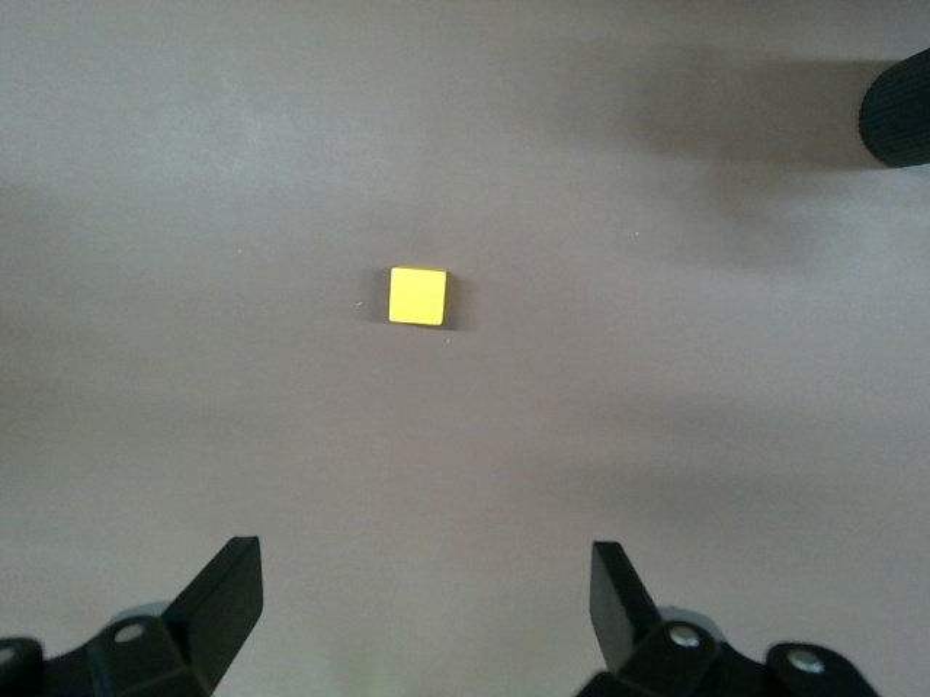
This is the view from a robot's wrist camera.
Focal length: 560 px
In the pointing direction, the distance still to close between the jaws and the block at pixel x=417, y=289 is 37.1 centimeters.
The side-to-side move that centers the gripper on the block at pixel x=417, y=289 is 3.3 centimeters to the left.
